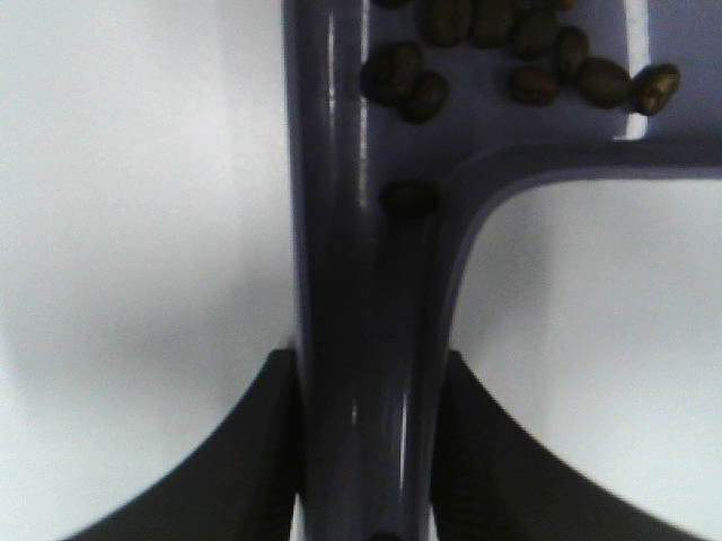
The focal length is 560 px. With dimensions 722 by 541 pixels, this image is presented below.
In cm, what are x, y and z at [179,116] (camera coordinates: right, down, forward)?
(-3.5, -2.5, 11.0)

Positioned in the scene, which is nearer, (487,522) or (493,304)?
(487,522)

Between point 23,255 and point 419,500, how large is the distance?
0.104 metres

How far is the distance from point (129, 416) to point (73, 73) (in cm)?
7.8

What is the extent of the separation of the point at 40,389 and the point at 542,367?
0.117 metres

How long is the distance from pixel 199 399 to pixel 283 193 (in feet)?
0.177

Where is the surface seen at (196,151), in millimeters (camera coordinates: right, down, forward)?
(-33, -19, 112)

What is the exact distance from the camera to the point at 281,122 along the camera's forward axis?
0.361 feet

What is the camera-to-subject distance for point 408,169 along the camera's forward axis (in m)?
0.113

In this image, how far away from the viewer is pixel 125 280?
122 millimetres

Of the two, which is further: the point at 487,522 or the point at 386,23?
the point at 386,23

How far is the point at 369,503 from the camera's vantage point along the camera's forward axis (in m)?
0.131

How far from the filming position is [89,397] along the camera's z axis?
0.131m

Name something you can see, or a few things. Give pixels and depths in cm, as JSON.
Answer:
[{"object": "coffee bean", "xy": [533, 86], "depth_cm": 10.7}]

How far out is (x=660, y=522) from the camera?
0.208ft

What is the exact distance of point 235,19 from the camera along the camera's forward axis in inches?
4.12

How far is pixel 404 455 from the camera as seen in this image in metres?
0.128
